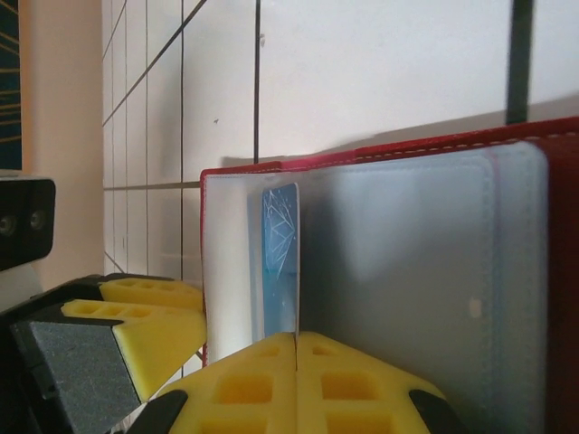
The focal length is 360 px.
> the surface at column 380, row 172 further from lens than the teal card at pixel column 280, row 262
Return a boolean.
false
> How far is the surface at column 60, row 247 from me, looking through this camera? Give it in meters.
0.577
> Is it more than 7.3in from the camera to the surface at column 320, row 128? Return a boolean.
false
